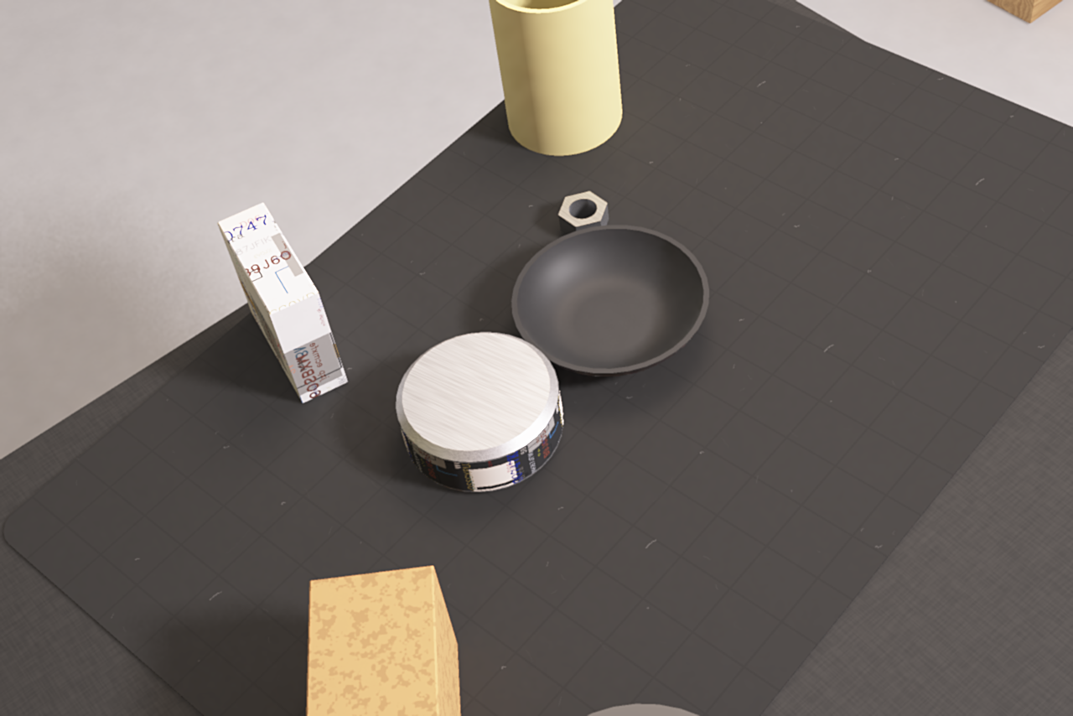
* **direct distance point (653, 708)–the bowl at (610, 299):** 0.277 meters
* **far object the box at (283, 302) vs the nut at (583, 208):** the nut
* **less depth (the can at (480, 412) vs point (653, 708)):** point (653, 708)
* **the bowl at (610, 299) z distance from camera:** 0.848 meters
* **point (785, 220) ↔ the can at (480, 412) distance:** 0.233 meters
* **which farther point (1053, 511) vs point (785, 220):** point (785, 220)
